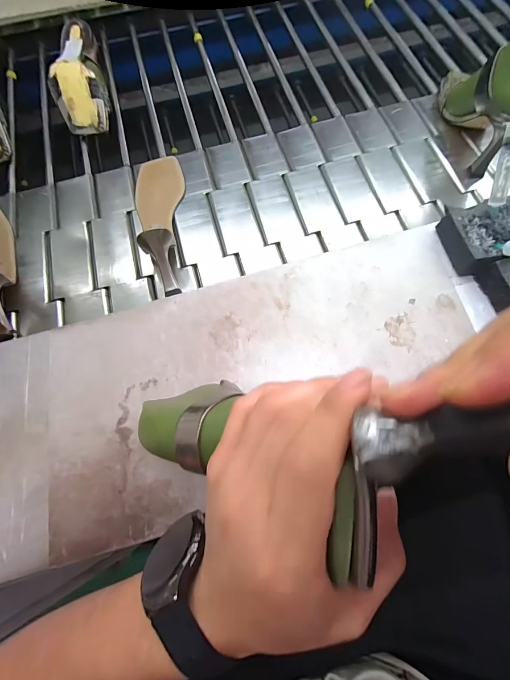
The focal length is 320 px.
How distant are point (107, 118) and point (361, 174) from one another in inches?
17.59

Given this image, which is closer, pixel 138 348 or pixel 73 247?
pixel 138 348

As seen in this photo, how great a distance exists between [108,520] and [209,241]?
14.77 inches

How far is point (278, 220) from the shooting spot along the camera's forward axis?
49.9 centimetres

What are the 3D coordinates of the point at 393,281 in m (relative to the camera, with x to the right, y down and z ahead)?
(0.168, -0.071, 0.391)

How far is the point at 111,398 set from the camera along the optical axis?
0.352 meters

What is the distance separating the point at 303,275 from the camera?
397 millimetres

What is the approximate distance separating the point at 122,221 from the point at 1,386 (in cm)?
28.6

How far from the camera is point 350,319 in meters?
0.378

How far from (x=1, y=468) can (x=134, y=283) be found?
0.873 ft

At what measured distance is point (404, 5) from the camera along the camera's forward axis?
0.710m

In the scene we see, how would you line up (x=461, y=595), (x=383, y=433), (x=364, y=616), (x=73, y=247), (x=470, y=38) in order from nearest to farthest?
1. (x=383, y=433)
2. (x=364, y=616)
3. (x=461, y=595)
4. (x=73, y=247)
5. (x=470, y=38)

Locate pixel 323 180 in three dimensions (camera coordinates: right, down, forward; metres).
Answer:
(0.112, -0.259, 0.525)

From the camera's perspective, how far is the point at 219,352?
370 millimetres

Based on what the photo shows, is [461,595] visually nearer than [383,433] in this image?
No

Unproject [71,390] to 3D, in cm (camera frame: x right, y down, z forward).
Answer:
(-20.4, 5.6, 35.8)

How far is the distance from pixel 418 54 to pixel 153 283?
28.74 inches

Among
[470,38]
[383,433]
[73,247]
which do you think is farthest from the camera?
[470,38]

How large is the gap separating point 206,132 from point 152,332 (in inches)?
26.77

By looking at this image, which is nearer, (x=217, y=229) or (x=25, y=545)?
(x=25, y=545)

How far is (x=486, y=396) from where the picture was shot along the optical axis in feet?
0.297

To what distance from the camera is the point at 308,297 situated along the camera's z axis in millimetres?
387

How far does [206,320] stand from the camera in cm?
38.3
